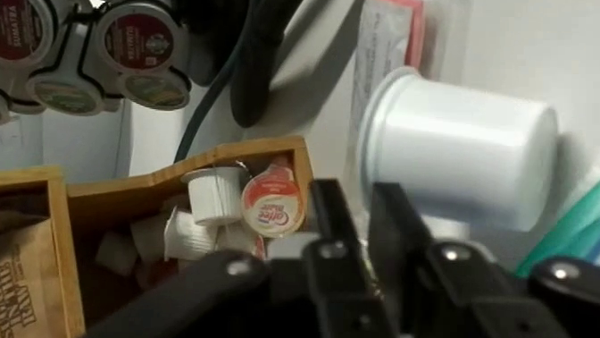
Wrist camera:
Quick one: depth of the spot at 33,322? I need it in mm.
296
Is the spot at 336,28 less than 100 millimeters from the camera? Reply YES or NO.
NO
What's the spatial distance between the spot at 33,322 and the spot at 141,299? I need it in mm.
217
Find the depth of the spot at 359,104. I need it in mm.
298
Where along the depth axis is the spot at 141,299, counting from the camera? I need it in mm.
109
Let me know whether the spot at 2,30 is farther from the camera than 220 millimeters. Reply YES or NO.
YES
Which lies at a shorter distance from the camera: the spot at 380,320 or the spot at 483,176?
spot at 380,320
